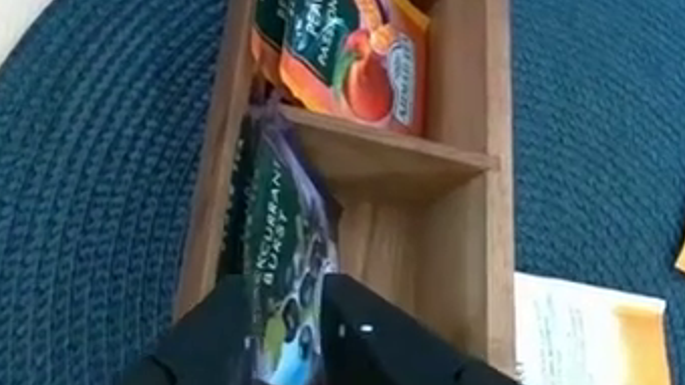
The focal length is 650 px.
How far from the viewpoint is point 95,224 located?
0.188m

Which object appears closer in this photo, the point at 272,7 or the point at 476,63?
the point at 272,7

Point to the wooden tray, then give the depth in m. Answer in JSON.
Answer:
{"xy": [476, 125], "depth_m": 0.200}

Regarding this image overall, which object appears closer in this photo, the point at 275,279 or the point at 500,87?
the point at 275,279

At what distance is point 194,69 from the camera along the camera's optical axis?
21.9 cm

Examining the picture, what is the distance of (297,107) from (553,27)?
15.5 centimetres

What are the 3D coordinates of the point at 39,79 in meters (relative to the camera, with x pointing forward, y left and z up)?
(0.196, 0.097, 0.036)

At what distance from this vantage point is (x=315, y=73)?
0.181 metres

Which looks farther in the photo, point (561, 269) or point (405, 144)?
point (561, 269)

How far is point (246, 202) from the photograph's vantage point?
0.151 meters

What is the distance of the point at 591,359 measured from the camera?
0.236 metres

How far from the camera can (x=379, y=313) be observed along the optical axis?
0.293 ft

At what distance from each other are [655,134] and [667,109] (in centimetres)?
1.4

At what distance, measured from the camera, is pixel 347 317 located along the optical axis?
0.295ft

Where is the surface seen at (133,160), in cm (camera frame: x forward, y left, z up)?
(20.0, 6.6, 1.0)

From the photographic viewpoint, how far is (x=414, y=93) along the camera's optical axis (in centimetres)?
22.3

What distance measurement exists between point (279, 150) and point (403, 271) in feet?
0.219

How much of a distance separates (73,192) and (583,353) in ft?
0.578
